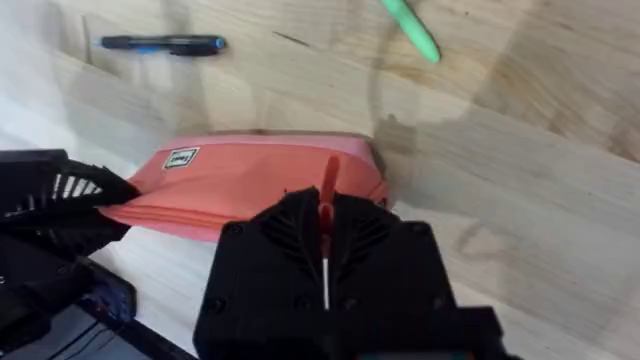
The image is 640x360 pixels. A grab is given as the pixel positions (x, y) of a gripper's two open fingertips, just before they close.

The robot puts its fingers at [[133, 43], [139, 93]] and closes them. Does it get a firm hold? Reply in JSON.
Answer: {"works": false, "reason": "finger_hits_object"}

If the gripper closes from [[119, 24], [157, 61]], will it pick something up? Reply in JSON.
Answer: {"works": false, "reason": "slips"}

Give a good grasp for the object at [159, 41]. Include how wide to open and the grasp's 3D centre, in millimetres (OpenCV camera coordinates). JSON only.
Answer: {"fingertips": [[167, 23], [175, 64]], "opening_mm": 33, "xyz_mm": [-130, -111, 312]}

